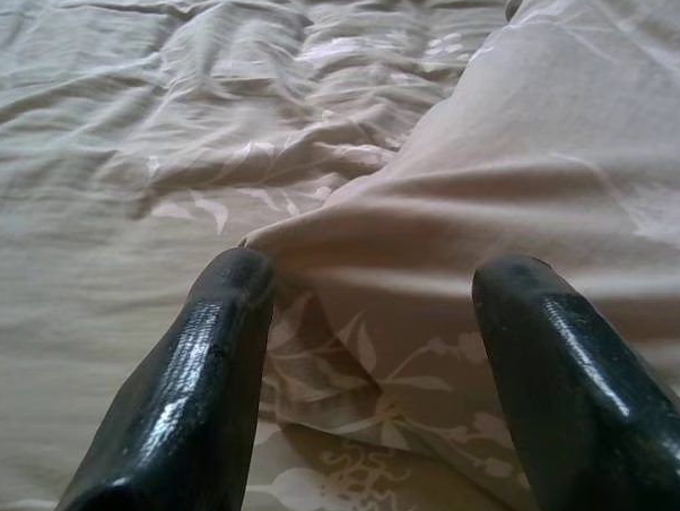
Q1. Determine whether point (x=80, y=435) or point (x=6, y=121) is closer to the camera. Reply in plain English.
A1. Looking at point (x=80, y=435) and point (x=6, y=121), the camera sits closer to point (x=80, y=435).

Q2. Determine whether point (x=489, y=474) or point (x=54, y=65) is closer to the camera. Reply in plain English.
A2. Looking at point (x=489, y=474) and point (x=54, y=65), the camera sits closer to point (x=489, y=474).

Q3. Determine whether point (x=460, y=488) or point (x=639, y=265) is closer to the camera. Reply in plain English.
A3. Looking at point (x=460, y=488) and point (x=639, y=265), the camera sits closer to point (x=639, y=265).

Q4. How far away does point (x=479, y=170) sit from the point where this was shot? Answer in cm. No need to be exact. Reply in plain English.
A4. The z-distance from the camera to point (x=479, y=170) is 23 cm.

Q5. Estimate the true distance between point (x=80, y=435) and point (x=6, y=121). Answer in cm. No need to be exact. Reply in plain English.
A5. A string stretched from point (x=80, y=435) to point (x=6, y=121) would measure 29 cm.

